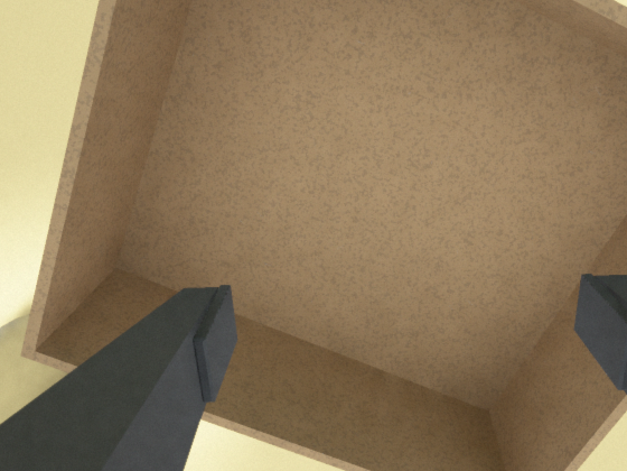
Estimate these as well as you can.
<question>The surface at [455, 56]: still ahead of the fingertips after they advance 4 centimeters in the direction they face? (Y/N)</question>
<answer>Y.</answer>
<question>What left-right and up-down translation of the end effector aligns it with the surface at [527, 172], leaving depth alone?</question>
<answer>Move 4.5 centimeters right and 1.4 centimeters up.</answer>
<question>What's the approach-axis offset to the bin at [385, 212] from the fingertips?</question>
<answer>Still 6.8 centimeters.</answer>
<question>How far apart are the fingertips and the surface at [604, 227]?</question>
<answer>The gap is 9.9 centimeters.</answer>
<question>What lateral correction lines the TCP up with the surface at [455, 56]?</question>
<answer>Just about 1.9 centimeters right.</answer>
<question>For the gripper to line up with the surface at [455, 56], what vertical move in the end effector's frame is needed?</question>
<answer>Approximately 5.0 centimeters up.</answer>
